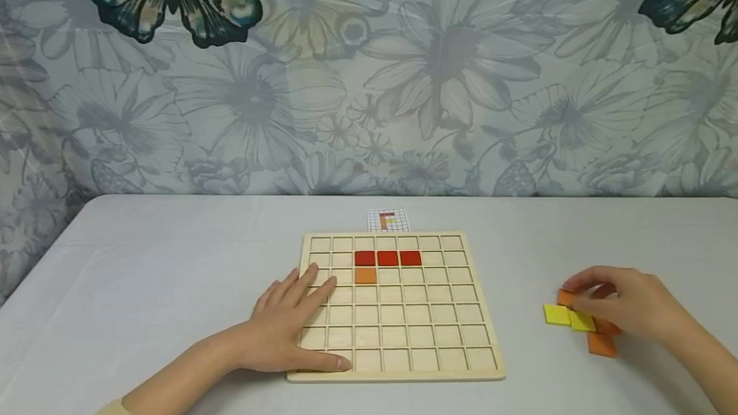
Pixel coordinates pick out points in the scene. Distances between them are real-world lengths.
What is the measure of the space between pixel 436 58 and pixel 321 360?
1.289 ft

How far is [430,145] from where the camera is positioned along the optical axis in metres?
0.624

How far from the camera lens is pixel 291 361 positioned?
45.3cm

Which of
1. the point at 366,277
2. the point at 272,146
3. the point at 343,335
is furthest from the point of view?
the point at 272,146

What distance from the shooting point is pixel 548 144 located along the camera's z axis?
2.045 ft

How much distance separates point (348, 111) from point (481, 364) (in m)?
0.376

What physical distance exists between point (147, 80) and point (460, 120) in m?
0.408

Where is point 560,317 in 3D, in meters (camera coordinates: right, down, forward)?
(0.215, 0.136, 0.520)

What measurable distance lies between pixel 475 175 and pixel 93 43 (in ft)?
1.746

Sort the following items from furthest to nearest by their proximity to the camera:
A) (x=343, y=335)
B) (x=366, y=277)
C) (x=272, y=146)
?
1. (x=272, y=146)
2. (x=366, y=277)
3. (x=343, y=335)

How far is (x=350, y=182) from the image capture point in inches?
27.49

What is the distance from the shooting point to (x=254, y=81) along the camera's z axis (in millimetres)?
572

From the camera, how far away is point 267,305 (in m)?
0.519

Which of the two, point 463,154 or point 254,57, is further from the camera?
point 463,154

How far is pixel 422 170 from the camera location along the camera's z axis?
0.663m

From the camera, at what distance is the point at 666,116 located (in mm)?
595

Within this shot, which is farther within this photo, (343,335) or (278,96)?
(278,96)

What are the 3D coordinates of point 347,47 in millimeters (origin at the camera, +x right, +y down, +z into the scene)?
(-26, -218, 532)

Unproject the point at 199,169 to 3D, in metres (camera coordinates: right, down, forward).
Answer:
(-0.254, -0.063, 0.662)

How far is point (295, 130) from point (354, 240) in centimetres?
18.9

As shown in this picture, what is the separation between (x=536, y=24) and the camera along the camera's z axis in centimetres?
49.7

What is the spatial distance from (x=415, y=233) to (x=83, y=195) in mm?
528

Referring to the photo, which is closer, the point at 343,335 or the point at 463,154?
the point at 343,335
